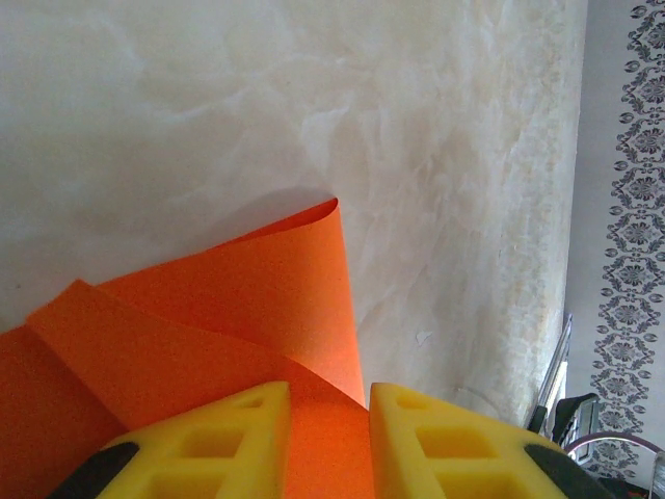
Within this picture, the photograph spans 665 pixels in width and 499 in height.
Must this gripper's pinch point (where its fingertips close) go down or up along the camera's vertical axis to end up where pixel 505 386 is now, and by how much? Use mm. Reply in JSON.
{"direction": "down", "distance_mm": 68}

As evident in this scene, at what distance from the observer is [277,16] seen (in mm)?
90

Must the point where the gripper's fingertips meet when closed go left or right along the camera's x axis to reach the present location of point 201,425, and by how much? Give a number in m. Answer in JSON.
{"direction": "left", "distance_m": 0.023}

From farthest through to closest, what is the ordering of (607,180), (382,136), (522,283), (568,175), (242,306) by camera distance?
(607,180), (568,175), (522,283), (382,136), (242,306)

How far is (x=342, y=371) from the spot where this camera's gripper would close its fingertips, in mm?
24

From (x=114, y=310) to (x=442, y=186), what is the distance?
0.464 ft

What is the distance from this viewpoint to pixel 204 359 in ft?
0.254

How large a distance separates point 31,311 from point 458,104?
0.570ft

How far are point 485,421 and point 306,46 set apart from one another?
9.0 centimetres

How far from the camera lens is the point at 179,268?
7.5 centimetres

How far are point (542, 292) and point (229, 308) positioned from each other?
0.398 m

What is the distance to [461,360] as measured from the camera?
0.220 meters

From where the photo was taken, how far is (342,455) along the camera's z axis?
10.9 centimetres

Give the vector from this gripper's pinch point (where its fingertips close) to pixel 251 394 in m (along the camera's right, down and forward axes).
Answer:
(-0.016, -0.006, -0.011)

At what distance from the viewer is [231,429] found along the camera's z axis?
7.1cm

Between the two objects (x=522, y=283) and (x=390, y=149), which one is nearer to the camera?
(x=390, y=149)

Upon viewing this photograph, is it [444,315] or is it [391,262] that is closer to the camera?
[391,262]

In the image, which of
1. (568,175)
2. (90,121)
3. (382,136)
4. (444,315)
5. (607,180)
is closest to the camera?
(90,121)

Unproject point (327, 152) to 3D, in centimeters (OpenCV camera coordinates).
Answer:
(0.1, -2.7, 10.9)

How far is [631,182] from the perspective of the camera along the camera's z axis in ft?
1.714

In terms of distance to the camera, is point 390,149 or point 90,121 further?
point 390,149

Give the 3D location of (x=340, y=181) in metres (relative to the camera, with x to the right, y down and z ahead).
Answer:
(0.004, -0.020, 0.115)

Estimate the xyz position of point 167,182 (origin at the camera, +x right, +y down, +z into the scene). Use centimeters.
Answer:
(-2.8, -1.3, 7.3)

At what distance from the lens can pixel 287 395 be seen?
0.287ft

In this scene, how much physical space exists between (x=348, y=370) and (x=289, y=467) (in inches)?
1.25

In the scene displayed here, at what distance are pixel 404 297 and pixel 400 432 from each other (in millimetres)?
91

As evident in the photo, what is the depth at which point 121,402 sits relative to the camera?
6.7 centimetres
